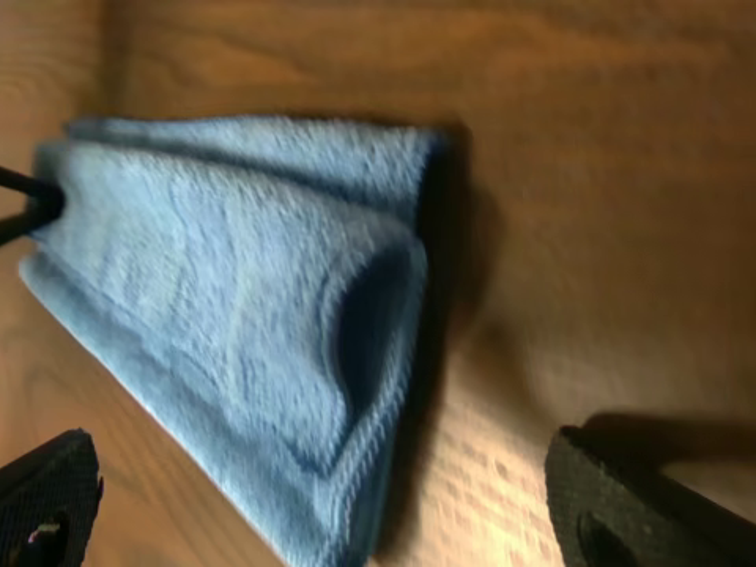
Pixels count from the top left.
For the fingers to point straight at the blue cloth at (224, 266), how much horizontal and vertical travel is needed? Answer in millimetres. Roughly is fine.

29 mm left, then 9 mm up

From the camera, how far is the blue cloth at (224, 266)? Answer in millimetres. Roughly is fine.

Roughly 158 mm

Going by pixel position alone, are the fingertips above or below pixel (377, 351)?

Below

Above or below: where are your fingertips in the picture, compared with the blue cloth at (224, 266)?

Below

